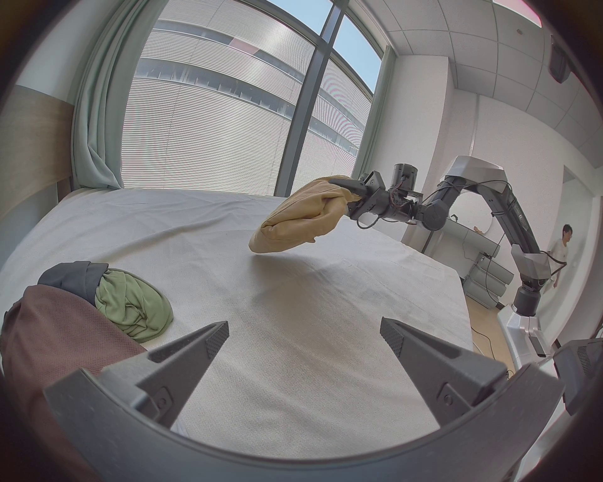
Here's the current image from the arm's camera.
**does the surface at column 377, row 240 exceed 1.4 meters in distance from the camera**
No

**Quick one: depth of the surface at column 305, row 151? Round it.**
1.42 meters

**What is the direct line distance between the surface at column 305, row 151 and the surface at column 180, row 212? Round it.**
1.27 meters

